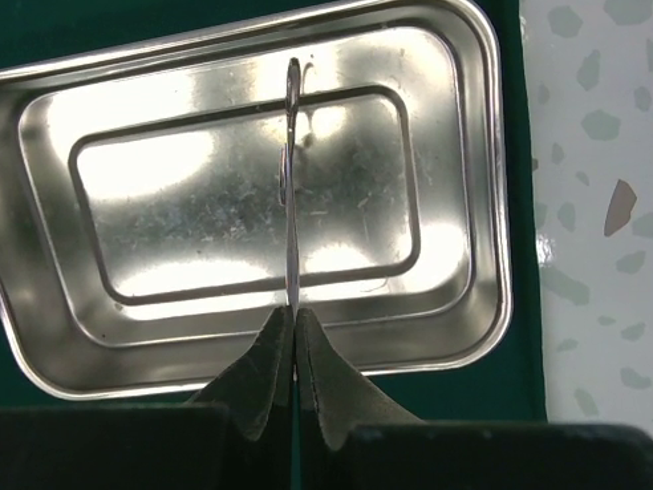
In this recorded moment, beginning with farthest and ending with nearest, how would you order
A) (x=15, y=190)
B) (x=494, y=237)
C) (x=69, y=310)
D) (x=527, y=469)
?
(x=69, y=310) → (x=15, y=190) → (x=494, y=237) → (x=527, y=469)

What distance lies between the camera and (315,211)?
0.874ft

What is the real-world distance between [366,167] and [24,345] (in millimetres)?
193

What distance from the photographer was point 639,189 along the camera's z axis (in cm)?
25.6

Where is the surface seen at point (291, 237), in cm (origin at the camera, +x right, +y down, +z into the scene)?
(-1.8, -0.4, 26.6)

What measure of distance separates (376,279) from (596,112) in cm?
13.0

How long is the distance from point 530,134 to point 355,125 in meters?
0.083

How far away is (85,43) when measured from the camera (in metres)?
0.250

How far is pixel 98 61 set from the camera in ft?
0.725

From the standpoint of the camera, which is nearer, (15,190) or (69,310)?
(15,190)

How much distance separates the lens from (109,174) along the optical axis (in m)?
0.268

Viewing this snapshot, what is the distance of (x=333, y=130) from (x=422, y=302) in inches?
3.92

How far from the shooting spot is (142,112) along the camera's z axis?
0.845 feet

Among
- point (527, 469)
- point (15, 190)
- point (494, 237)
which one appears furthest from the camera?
point (15, 190)

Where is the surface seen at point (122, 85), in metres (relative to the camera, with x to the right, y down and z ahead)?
(-0.101, -0.079, 0.254)

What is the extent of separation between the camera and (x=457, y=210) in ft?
0.859

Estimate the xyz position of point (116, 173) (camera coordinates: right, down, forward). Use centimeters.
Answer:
(-11.0, -3.7, 26.7)

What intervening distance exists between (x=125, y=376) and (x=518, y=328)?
20.8 cm

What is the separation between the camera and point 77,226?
0.902 feet

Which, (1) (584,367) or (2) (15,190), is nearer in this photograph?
(2) (15,190)

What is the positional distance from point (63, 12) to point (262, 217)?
0.138 metres

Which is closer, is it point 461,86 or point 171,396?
point 461,86

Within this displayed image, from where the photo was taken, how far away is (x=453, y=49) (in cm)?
23.8
